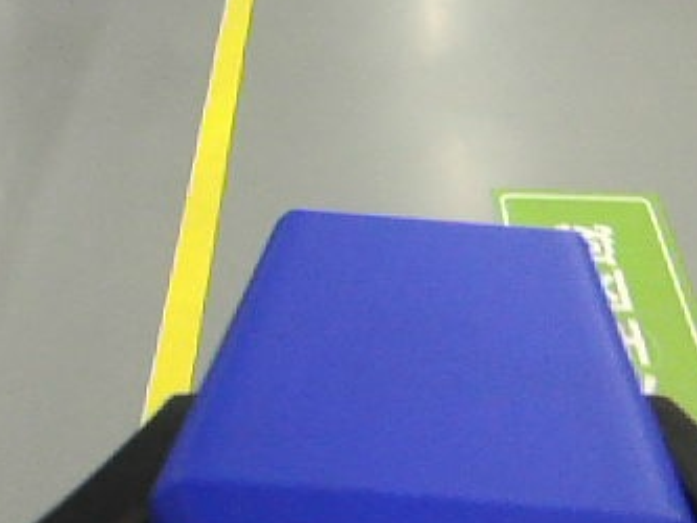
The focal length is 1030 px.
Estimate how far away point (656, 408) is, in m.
0.111
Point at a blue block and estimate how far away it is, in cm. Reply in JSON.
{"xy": [421, 517], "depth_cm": 8.7}
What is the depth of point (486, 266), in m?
0.145
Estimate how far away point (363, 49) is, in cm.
214.5
